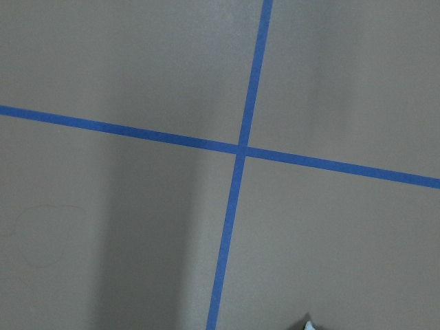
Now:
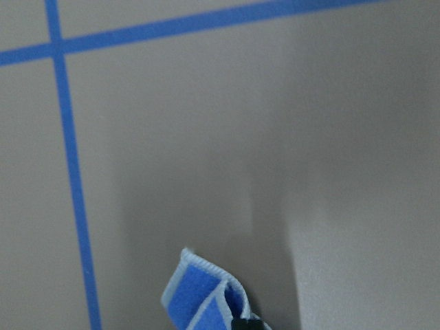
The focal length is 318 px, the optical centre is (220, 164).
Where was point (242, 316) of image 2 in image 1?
out of view
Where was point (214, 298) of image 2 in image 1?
out of view
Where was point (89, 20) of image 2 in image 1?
[269, 142]
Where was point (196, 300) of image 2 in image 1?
out of view
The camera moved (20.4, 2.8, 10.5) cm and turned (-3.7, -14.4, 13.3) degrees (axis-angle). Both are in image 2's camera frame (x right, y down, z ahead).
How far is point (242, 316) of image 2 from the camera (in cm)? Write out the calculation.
In image 1: out of view, so can't triangulate
Depth ≈ 18.7 cm
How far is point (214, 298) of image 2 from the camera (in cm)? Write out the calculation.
In image 1: out of view, so can't triangulate
Depth ≈ 19.0 cm
